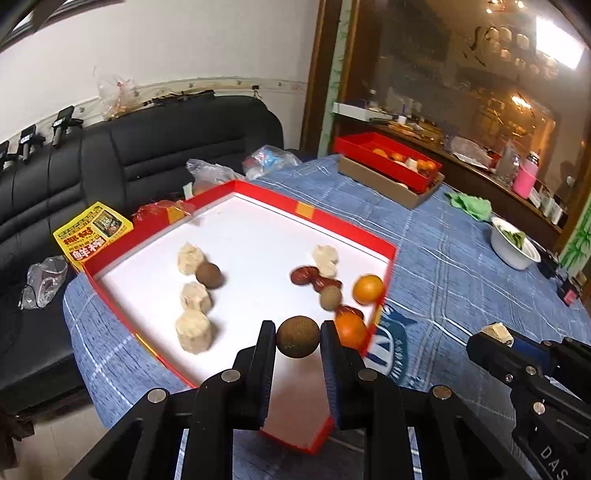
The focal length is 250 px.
What's the distance to the point at (x=352, y=393) from the camera position?
The camera is 0.070 metres from the point at (x=352, y=393).
Report the depth value at the point at (x=298, y=192).
About 0.437 metres.
Depth reading at the point at (x=107, y=160)?
It's 0.757 metres away.
